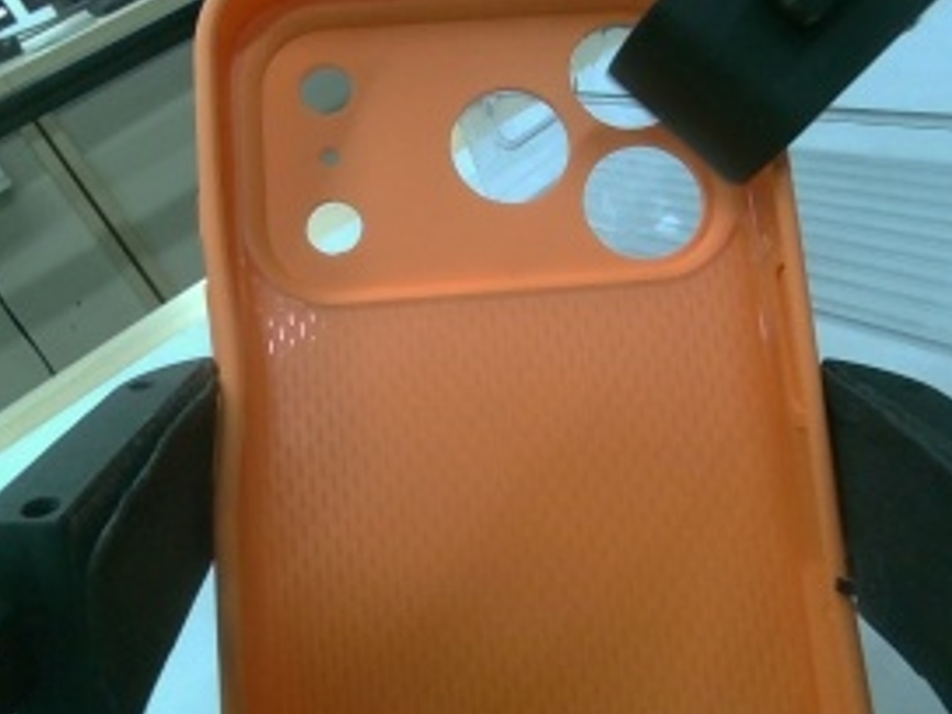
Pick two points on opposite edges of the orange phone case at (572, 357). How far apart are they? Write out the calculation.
True size ≈ 6.7 cm
Edges: (222, 374), (813, 347)
Size in pixels = √((813 - 222)² + (374 - 347)²) = 592 px
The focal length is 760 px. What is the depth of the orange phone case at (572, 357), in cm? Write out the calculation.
Depth = focal length · true size / size in pixels = 760 · 6.7 / 592 = 8.6 cm
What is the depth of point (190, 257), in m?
1.499
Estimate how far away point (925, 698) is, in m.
0.151
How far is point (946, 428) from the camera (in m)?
0.071
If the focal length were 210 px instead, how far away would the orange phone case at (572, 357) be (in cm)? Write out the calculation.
Depth = focal length · true size / size in pixels = 210 · 6.7 / 592 = 2.4 cm
